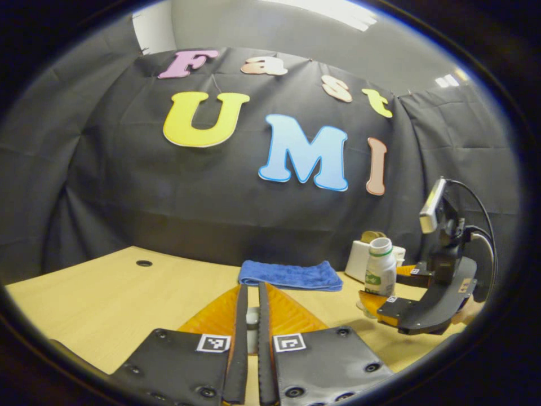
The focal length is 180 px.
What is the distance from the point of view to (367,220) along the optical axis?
0.748 metres

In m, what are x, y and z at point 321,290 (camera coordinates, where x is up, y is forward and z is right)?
(-0.320, 0.508, 0.175)

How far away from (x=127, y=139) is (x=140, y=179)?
0.232 m

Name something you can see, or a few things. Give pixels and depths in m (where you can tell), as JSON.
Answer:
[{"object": "water bottle", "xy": [380, 274]}, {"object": "teapot lid", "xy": [252, 322]}, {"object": "folded blue towel", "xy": [291, 275], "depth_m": 0.548}, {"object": "light wooden table", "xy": [114, 294], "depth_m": 0.238}]

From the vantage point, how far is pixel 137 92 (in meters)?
0.562

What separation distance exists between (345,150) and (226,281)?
0.764 m

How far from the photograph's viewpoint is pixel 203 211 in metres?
0.618

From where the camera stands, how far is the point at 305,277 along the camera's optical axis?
55.4 cm

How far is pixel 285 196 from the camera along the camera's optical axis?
677 millimetres

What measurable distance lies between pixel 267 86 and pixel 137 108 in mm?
642

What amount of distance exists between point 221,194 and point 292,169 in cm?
29.2

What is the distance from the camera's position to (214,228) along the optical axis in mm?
627

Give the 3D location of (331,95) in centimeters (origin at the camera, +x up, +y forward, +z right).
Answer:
(66.6, 78.0, 35.2)

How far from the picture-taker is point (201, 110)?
0.642 metres

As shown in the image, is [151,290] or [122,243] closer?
[151,290]

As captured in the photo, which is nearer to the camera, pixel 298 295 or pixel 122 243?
pixel 298 295

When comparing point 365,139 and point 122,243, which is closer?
point 122,243

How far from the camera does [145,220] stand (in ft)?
1.884
